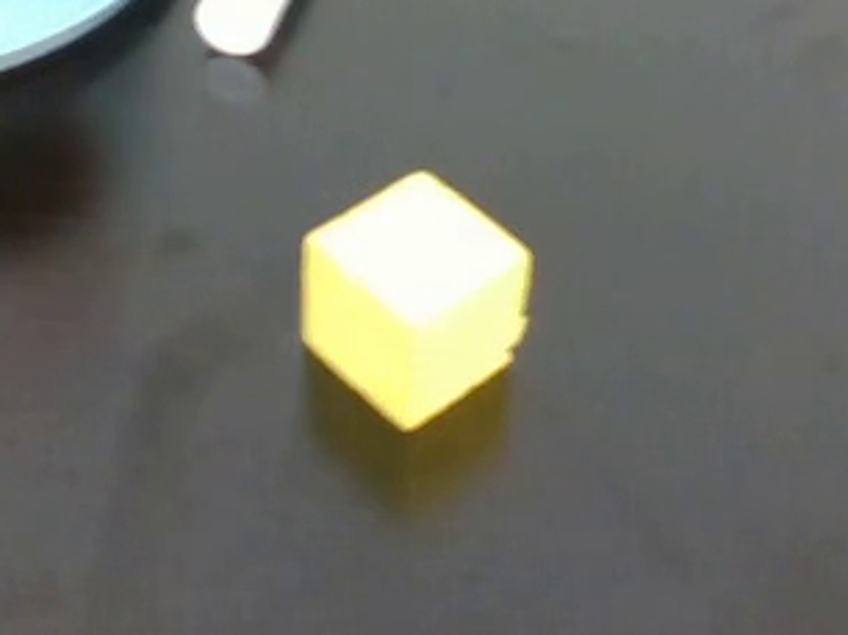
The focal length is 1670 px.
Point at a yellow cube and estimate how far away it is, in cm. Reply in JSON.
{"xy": [417, 289], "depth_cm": 37.1}
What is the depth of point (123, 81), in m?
0.48
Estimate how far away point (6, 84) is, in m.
0.47
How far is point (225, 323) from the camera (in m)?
0.41
